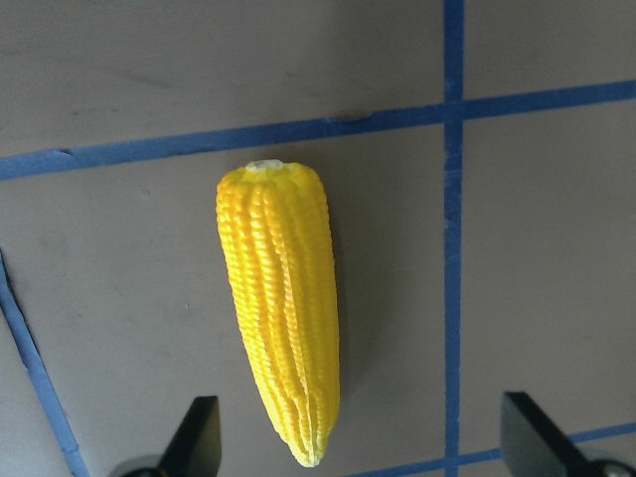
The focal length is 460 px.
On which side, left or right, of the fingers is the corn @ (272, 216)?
left
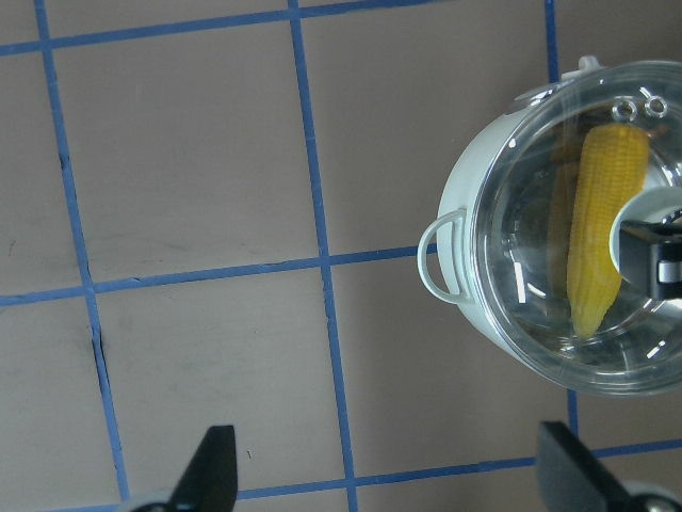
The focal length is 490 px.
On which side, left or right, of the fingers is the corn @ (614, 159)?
right
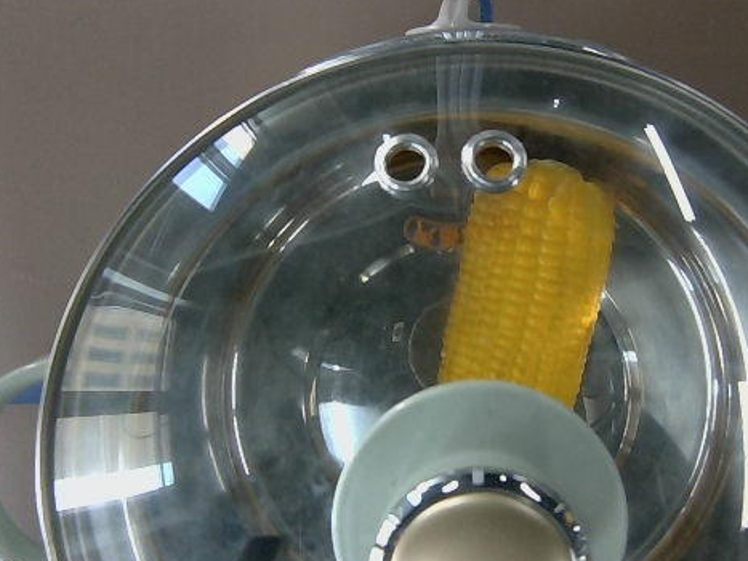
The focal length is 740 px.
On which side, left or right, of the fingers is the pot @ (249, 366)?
left
